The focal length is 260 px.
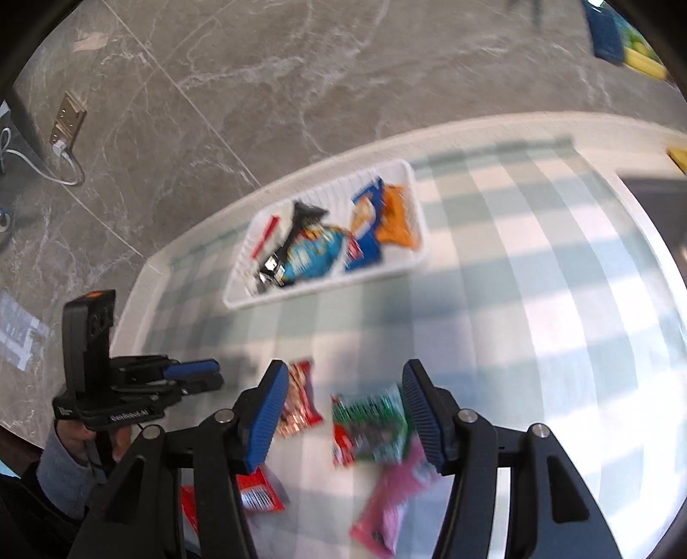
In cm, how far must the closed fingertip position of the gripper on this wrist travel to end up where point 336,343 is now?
13.6

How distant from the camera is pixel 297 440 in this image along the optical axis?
0.226 m

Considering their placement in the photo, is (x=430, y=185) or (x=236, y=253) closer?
(x=430, y=185)

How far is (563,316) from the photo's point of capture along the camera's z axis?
17.2 centimetres

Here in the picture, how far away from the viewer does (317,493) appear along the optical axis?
0.621 ft

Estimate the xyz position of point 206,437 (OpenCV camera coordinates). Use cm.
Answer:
(-4.0, 4.1, 6.1)

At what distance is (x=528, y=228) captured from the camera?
0.746 feet

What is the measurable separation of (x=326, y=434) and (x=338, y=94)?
395mm

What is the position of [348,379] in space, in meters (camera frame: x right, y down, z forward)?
(0.004, 0.076, 0.239)

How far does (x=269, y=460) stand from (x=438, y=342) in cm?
20.4

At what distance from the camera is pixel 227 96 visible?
0.260 metres

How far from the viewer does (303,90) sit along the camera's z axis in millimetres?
264

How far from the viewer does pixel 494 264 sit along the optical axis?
229mm

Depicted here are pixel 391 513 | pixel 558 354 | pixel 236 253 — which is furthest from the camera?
pixel 236 253

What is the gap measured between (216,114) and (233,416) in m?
0.403

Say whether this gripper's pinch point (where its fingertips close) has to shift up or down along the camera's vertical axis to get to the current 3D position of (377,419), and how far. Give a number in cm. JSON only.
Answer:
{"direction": "down", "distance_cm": 6.0}

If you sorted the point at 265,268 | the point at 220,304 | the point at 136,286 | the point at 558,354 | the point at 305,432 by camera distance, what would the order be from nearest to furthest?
the point at 558,354, the point at 305,432, the point at 265,268, the point at 220,304, the point at 136,286

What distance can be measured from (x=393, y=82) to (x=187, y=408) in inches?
20.84

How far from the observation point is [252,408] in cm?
7.9

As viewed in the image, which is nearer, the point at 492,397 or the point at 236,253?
the point at 492,397

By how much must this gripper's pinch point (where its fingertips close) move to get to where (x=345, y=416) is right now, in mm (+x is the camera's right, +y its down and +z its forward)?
(-1, 61, 74)

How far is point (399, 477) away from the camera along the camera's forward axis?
0.153 metres

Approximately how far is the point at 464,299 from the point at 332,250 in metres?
0.158

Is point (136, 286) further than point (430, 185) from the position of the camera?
Yes

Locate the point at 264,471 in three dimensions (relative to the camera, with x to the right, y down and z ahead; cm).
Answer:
(-8.3, 18.0, 21.9)

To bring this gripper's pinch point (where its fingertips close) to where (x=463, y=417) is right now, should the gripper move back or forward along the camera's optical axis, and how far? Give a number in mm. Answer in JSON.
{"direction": "back", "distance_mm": 59}

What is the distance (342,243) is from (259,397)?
256 mm
